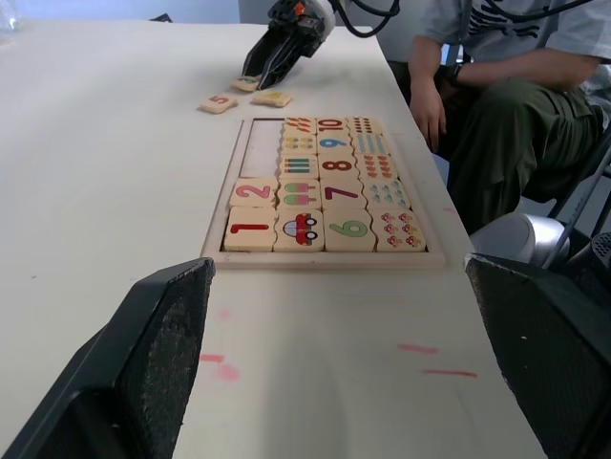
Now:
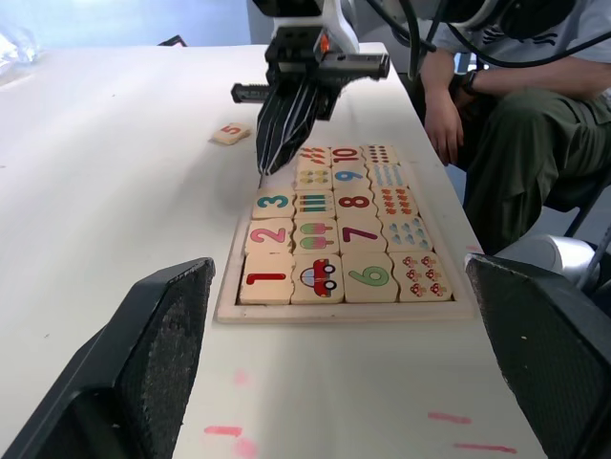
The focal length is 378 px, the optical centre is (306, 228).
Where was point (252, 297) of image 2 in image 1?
[236, 244]
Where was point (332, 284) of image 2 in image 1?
[313, 235]
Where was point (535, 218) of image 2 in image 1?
[513, 207]
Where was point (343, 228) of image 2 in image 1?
[325, 187]
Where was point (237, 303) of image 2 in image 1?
[221, 250]
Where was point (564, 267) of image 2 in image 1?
[537, 242]
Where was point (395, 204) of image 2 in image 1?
[376, 168]
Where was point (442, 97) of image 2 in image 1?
[427, 84]
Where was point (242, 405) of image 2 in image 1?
[225, 336]
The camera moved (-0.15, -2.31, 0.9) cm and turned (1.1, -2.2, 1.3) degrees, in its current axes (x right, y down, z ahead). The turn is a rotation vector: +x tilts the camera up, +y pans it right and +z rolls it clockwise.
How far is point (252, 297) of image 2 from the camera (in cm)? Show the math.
Match in image 1: (236, 244)
Lens distortion: small
Without the rotation = (236, 244) rotated by (-1.1, 2.2, -1.3) degrees = (251, 253)
Shift in y = 253 - 297 = -44 px
Pixels from centre = 253 - 228 = 25 px
Depth = (focal length × move down - pixels from centre × move ahead) / shift = (378 × (-2.31) - 25 × 0.9) / (-44) = (-873.18 - 22.5) / (-44) = -895.68 / (-44) = 20.4 cm
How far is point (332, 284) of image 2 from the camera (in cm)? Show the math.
Match in image 1: (313, 235)
Lens distortion: small
Without the rotation = (313, 235) rotated by (-1.1, 2.2, -1.3) degrees = (328, 242)
Shift in y = 242 - 284 = -42 px
Pixels from centre = 242 - 228 = 14 px
Depth = (focal length × move down - pixels from centre × move ahead) / shift = (378 × (-2.31) - 14 × 0.9) / (-42) = (-873.18 - 12.6) / (-42) = -885.78 / (-42) = 21.1 cm
